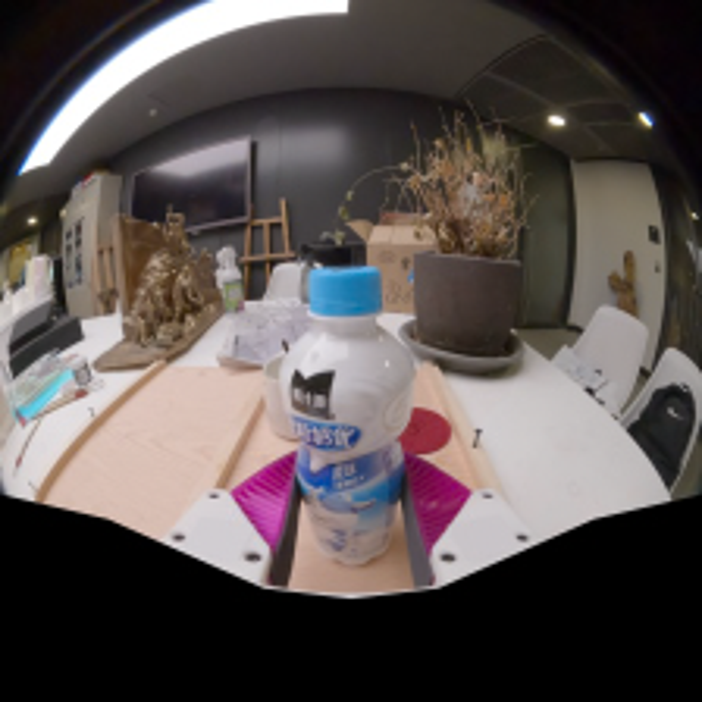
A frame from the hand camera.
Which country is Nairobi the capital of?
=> Nairobi is the capital of Kenya.
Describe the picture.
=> A gripper with magenta fingers is around a drink bottle at a white table, with a dried potted plant, a sculpture and a wall-mounted screen behind it.
closer to camera: point x=531, y=227 or the tabletop seen at x=142, y=440?
=> the tabletop seen at x=142, y=440
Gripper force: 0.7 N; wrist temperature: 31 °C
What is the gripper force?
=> The gripper force is 0.7 N.
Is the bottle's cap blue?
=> Yes, it's blue.
Camera distance of point x=493, y=324 (cm)? Roughly is fine.
=> approximately 44cm
Please give distance of the tabletop seen at x=142, y=440 from point x=493, y=324. In cm, please. Roughly is fine.
=> approximately 59cm
how far point x=443, y=521 from point x=333, y=155
In cm, please. Roughly is fine.
=> approximately 272cm
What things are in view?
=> Bottle, potted plant, sculpture, wall screen, cardboard box, white chairs, table
